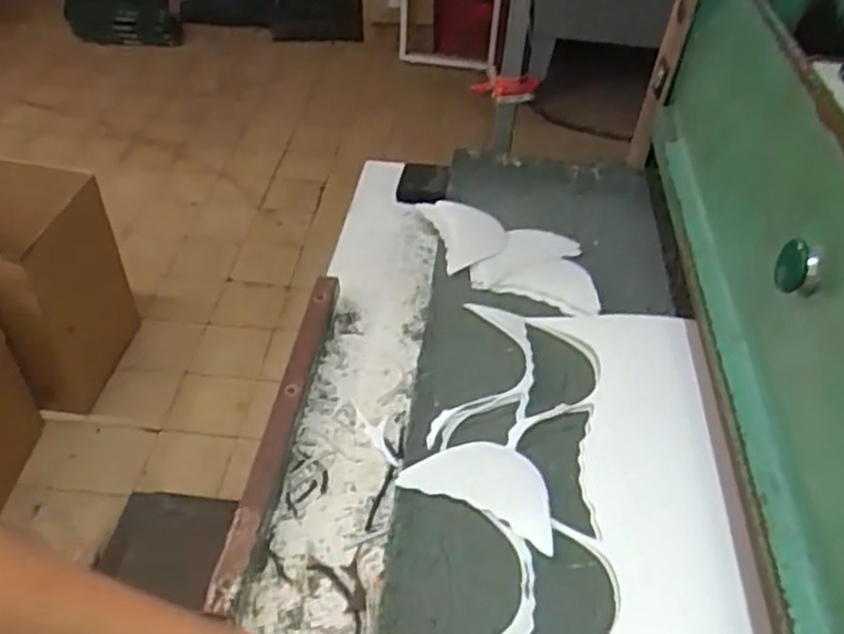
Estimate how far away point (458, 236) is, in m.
0.88
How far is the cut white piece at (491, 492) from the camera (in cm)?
62.9
